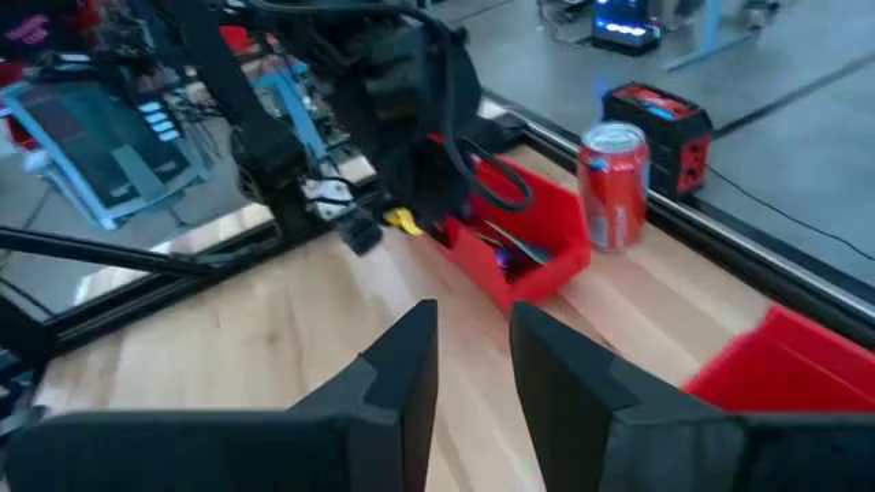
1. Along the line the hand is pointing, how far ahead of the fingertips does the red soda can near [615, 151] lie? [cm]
31.6 cm.
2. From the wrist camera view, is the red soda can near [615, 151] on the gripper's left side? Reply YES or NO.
NO.
